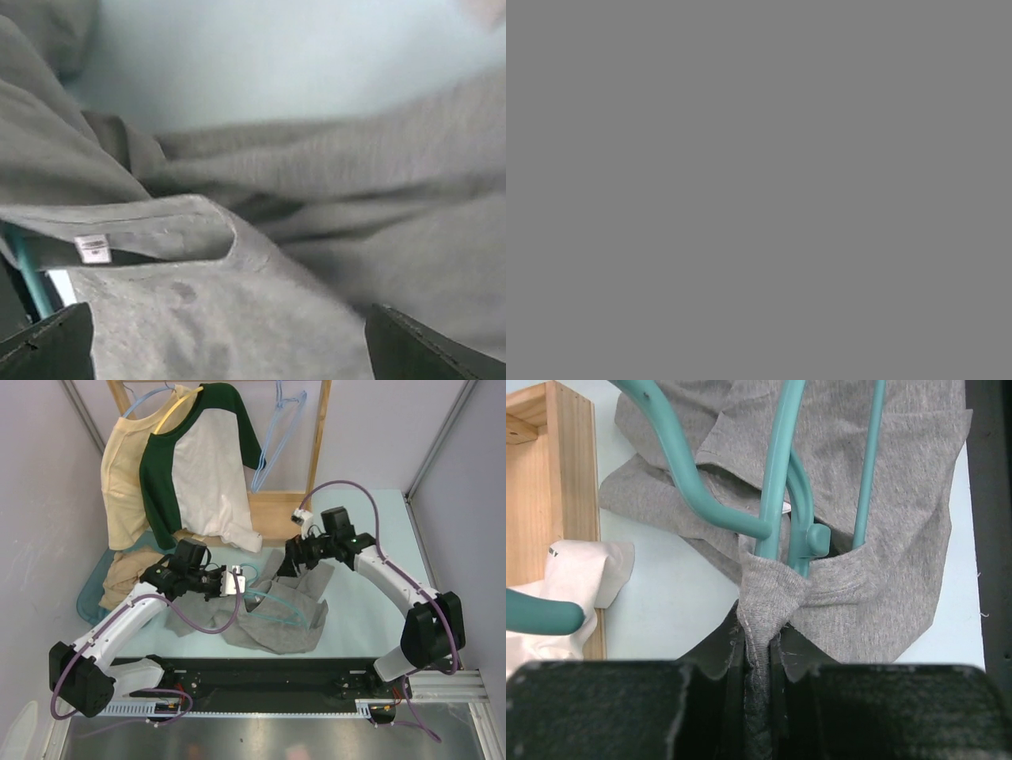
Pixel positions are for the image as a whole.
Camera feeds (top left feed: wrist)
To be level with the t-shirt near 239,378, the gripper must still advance 0.042 meters.
